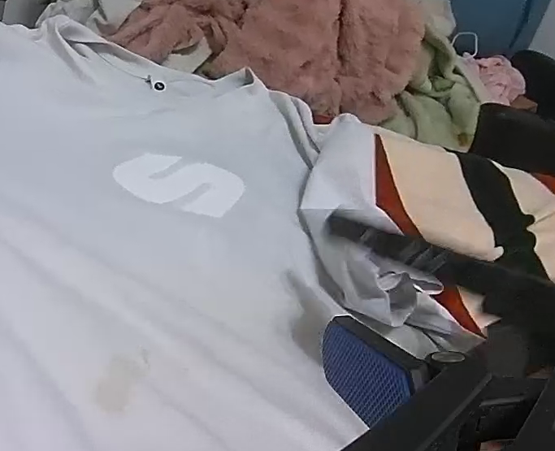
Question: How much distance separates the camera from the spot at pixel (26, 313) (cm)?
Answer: 29.4 cm.

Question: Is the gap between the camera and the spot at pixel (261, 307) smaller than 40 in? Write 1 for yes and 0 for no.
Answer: 1

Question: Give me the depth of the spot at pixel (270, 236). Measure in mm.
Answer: 461 mm.

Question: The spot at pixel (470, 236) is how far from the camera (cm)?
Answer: 63.2 cm.

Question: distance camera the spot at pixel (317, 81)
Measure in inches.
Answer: 46.2 in.

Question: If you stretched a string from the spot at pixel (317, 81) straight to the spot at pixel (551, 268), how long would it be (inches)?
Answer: 25.9 in.

